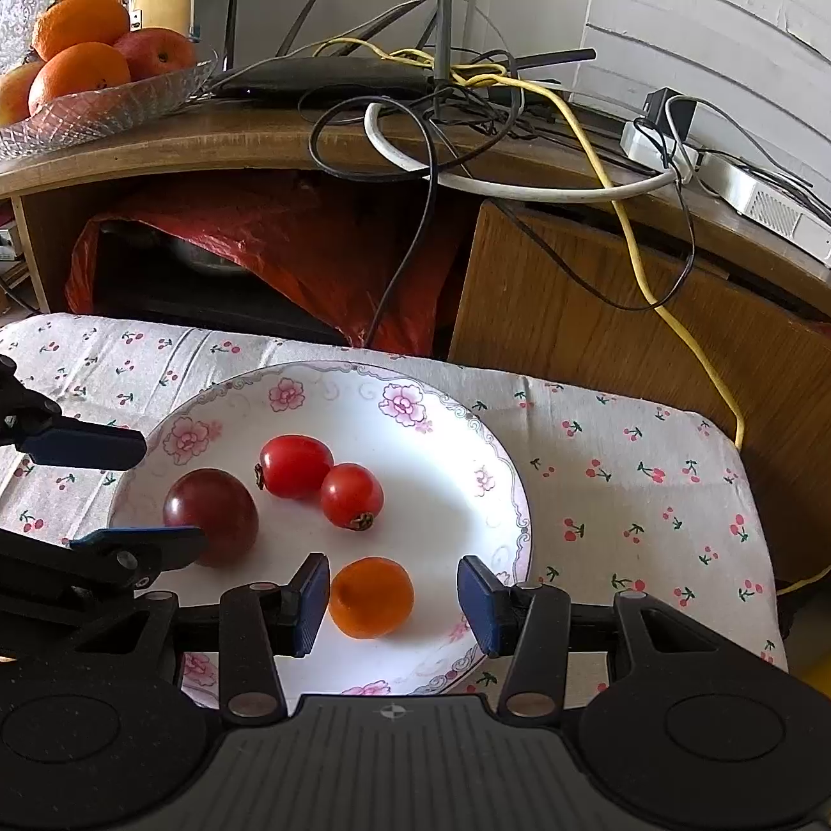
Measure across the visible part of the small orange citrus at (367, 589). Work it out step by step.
True span ≈ 3.0 cm
Endpoints: (358, 560), (383, 635)
Span in the image = √((383 − 358)² + (635 − 560)²) = 79 px
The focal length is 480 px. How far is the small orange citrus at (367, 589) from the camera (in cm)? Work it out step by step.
Depth = focal length × true span ÷ span in the image = 480 × 3.0 ÷ 79 = 18.2 cm
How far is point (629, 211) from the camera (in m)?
0.21
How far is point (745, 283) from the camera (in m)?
0.22
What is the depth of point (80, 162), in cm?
23.1
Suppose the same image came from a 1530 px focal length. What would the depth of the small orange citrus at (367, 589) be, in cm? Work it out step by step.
Depth = focal length × true span ÷ span in the image = 1530 × 3.0 ÷ 79 = 58.1 cm
